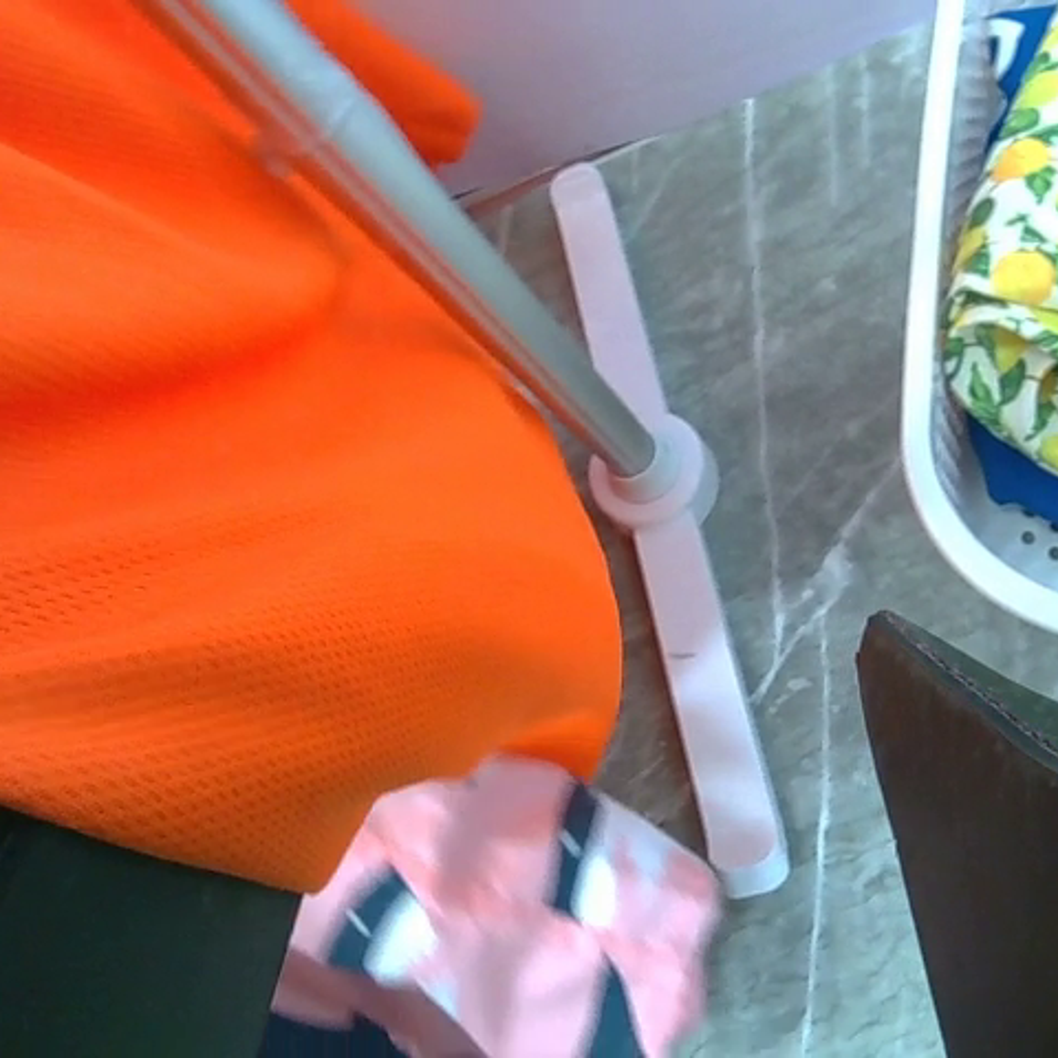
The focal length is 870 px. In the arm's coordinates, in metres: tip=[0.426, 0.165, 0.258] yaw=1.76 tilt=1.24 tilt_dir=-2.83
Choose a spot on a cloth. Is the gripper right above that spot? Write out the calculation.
Cloth: pixel (503, 915)
Going straight down, the gripper lands at: (819, 752)
Error right in the image: about -0.073 m
Error up in the image: about -0.055 m
Image right, in the arm's axes = (cos(yaw), sin(yaw)) = (cos(1.76), sin(1.76)) = (-0.188, 0.982)
Image up, in the arm's axes = (-sin(yaw), cos(yaw)) = (-0.982, -0.188)
Move = error right * image right + error up * image up = -0.073 * (-0.188, 0.982) + (-0.055) * (-0.982, -0.188) = (0.068, -0.061) m
New position = tip + move = (0.426, 0.165) + (0.068, -0.061) = (0.494, 0.104) m
Length of the move = sqrt(0.068^2 + (-0.061)^2) = 0.091 m
Lined up (within 0.02 m)? 0.091 >= 0.02, so no
